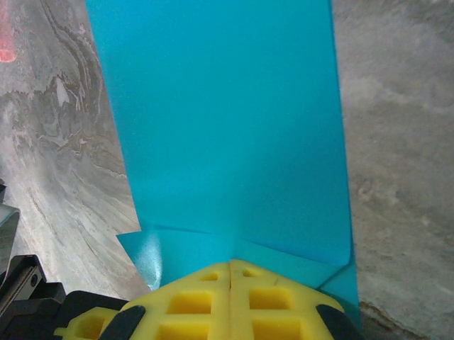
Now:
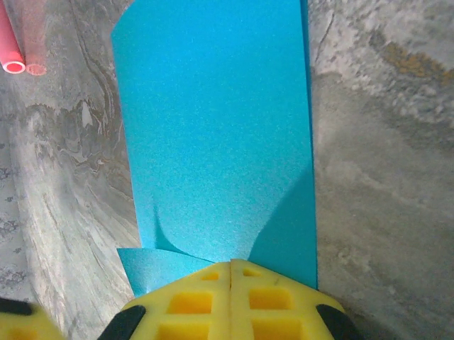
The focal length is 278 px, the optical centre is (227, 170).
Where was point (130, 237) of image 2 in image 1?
[122, 217]
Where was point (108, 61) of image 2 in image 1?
[77, 25]
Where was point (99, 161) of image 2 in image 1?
[81, 141]
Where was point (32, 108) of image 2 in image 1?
[5, 97]
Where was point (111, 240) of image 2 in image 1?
[102, 223]
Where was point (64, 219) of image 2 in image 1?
[53, 211]
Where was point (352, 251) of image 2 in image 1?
[375, 184]
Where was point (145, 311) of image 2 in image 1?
on the gripper
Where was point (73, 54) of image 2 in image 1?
[39, 26]
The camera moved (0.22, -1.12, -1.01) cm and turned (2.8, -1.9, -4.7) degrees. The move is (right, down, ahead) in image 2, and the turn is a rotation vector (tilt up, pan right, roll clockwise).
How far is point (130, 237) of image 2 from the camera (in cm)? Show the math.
Match in image 1: (122, 217)
Lens distortion: small
Corrected for the turn = (122, 217) rotated by (-2.8, 1.9, 4.7) degrees = (128, 222)
Disparity in y = 222 - 237 = -15 px
Pixels from centre = 222 - 170 = 52 px
Depth = (focal length * move down - pixels from centre * move ahead) / disparity = (278 * (-1.12) - 52 * (-1.01)) / (-15) = (-311.36 - (-52.52)) / (-15) = -258.84 / (-15) = 17.3 cm
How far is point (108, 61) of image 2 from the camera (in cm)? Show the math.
Match in image 1: (77, 25)
Lens distortion: small
Corrected for the turn = (77, 25) rotated by (-2.8, 1.9, 4.7) degrees = (103, 33)
Disparity in y = 33 - 61 = -28 px
Pixels from centre = 33 - 170 = -137 px
Depth = (focal length * move down - pixels from centre * move ahead) / disparity = (278 * (-1.12) - (-137) * (-1.01)) / (-28) = (-311.36 - 138.37) / (-28) = -449.73 / (-28) = 16.1 cm
